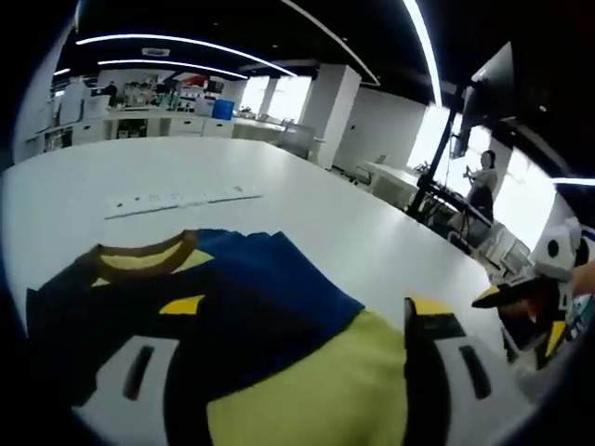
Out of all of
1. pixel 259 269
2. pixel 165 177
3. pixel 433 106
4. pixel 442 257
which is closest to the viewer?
pixel 259 269

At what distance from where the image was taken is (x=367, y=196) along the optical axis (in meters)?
0.634

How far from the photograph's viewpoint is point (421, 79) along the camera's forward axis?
9.148 ft

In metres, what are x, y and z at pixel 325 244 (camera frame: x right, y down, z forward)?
(0.031, 0.039, 0.296)

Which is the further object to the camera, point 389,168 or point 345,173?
point 345,173

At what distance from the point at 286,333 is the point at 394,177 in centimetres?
210.0

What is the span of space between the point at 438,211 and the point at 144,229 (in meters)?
2.172

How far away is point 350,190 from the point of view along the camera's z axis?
2.081 ft

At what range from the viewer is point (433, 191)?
67.7 cm

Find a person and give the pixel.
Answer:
(482, 181)

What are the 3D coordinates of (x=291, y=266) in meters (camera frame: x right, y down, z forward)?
(-0.016, 0.053, 0.217)

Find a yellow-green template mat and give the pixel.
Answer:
[306, 390]

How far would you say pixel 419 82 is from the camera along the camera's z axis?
294.5cm

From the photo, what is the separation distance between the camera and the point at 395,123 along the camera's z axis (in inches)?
160.76

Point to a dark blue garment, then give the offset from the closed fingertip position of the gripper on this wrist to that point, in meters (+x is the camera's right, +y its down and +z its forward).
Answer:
(252, 280), offset (-0.048, 0.008, 0.054)

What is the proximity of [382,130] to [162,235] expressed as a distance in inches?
201.79

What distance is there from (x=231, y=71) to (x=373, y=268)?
774.6cm

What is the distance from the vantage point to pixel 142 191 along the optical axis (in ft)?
0.808

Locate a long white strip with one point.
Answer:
[178, 198]

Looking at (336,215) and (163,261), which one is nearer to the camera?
(163,261)

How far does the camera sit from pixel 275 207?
0.351 meters
